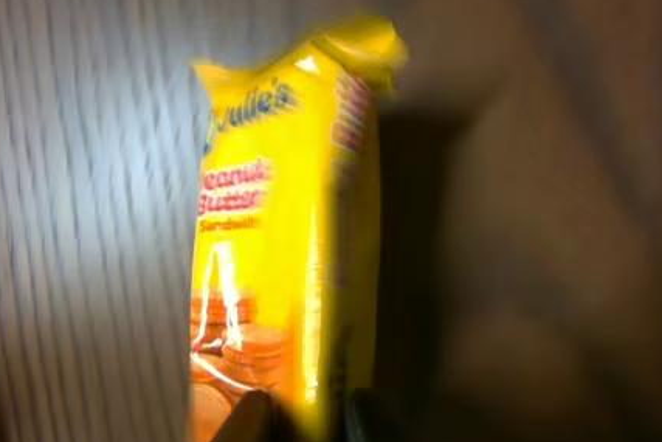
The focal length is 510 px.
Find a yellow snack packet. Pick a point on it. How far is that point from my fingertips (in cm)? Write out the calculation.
Where the fingertips would meet: pixel (299, 427), depth ≈ 9.5 cm
Yellow snack packet: pixel (290, 193), depth ≈ 9.1 cm
Forward = object depth − fingertip depth = 9.1 − 9.5 = -0.4 cm
Right of the fingertips ≈ -0.2 cm
Down from the fingertips ≈ -4.4 cm
Straight-line distance = √(forward² + right² + down²) = √((-0.4)² + (-0.2)² + (-4.4)²) = 4.4 cm
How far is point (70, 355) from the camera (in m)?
0.157
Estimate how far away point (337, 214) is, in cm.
8.8
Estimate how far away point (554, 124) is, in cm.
12.5
